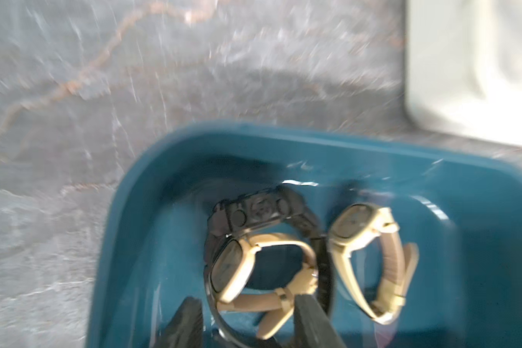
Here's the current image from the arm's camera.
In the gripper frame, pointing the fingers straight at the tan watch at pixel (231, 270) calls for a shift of 0.007 m left and 0.024 m down.
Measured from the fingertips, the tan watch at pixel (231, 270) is 0.047 m away.
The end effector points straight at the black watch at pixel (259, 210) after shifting 0.008 m right and 0.009 m up.
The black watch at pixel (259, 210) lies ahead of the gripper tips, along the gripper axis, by 0.047 m.
